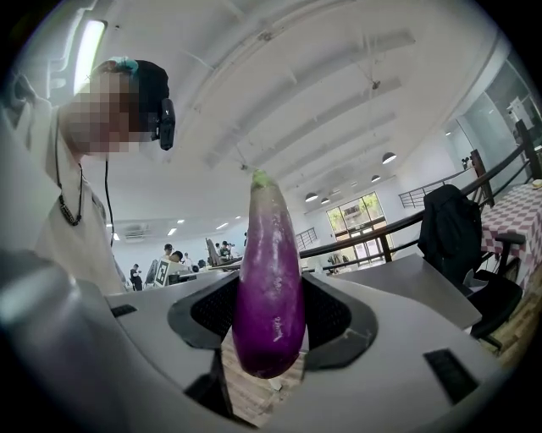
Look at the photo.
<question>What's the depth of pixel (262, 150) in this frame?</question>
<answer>3.55 metres.</answer>
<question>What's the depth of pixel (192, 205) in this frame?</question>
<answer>2.64 metres.</answer>
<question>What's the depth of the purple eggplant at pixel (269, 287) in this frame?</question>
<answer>0.07 metres.</answer>
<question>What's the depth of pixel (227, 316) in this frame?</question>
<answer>0.07 metres.</answer>
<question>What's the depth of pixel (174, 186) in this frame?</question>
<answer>2.38 metres.</answer>
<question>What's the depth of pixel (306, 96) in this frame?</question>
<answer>2.12 metres.</answer>
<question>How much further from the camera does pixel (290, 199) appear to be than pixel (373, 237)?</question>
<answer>5.71 metres.</answer>
